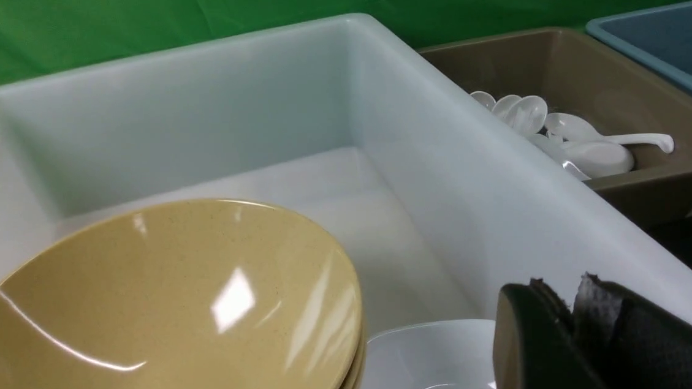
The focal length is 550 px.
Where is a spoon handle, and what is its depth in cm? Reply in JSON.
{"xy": [625, 139], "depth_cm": 53.6}
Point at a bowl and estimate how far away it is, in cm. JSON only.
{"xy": [192, 300], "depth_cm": 38.3}
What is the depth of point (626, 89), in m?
0.554
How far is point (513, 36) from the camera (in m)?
0.652
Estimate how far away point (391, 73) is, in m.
0.498
